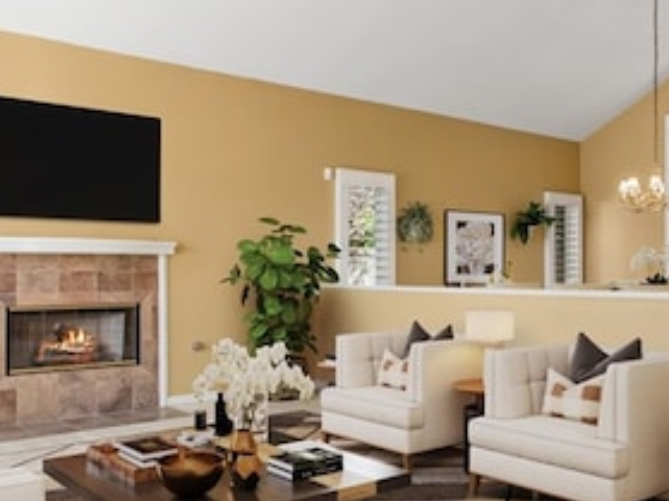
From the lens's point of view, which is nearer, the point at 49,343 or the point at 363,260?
the point at 49,343

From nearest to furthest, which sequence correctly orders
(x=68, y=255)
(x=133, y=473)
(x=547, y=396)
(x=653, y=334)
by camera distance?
(x=133, y=473) → (x=547, y=396) → (x=653, y=334) → (x=68, y=255)

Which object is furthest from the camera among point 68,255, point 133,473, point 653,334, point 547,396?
point 68,255

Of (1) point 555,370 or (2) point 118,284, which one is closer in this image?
(1) point 555,370

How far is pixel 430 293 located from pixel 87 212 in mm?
3048

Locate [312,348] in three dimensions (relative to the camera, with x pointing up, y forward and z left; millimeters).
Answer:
(-976, 7844, 194)

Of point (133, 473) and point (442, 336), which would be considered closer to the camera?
point (133, 473)

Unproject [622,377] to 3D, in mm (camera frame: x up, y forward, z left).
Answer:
(-597, 3617, -1356)

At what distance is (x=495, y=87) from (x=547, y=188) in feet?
6.61

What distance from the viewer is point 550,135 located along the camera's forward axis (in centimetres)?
1085

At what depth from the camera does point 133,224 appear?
7.41 m

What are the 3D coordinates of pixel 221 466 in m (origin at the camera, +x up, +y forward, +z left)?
(-0.88, 3.24, 0.45)

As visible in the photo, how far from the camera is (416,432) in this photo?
489cm

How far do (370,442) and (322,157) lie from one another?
4.14 metres

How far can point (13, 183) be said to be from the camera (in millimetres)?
6801

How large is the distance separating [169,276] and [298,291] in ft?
3.91

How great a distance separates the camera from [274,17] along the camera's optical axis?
7.37 metres

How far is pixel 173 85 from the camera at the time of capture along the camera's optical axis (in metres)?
7.69

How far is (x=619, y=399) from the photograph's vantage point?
11.9ft

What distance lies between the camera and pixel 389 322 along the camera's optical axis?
24.2ft

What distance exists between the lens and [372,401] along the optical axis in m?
5.13

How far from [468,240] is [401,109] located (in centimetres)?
185

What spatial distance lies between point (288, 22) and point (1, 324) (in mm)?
3590
